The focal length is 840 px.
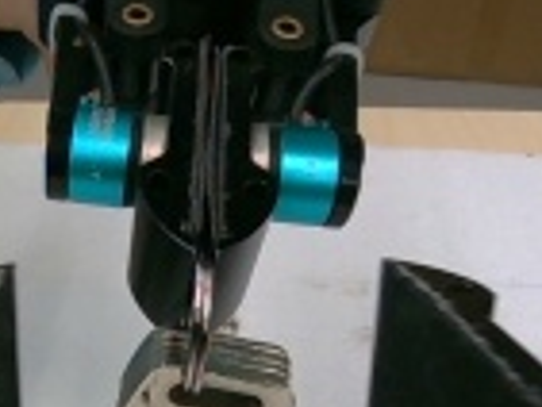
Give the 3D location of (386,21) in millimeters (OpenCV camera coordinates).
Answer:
(240, -395, 1970)

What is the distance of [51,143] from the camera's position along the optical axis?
0.422 feet

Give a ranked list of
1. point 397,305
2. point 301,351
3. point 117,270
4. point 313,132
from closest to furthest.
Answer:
point 397,305 → point 313,132 → point 301,351 → point 117,270

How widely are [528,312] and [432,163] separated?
143mm

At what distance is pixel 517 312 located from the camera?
467 millimetres

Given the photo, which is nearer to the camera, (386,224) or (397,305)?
(397,305)

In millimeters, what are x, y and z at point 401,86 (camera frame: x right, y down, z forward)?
(288, -264, 2058)

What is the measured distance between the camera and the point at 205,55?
0.442ft

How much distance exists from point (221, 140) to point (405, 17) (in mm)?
1909

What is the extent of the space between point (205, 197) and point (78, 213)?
1.319ft

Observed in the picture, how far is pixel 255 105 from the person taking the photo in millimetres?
147

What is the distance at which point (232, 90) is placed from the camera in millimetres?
133

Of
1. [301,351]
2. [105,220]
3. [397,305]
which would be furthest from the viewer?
[105,220]

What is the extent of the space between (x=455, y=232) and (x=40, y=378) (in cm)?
26.0

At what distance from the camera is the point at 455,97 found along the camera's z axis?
2.002m

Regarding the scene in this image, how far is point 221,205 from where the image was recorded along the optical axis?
0.391 ft

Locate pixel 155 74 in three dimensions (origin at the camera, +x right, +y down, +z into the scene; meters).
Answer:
(-0.019, -0.021, 0.141)

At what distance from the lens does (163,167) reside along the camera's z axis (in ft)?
0.409

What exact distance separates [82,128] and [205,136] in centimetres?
2.0

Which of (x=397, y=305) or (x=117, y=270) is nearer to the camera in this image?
(x=397, y=305)

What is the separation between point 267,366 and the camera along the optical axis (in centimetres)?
11.7

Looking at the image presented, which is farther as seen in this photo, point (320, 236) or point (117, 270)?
point (320, 236)
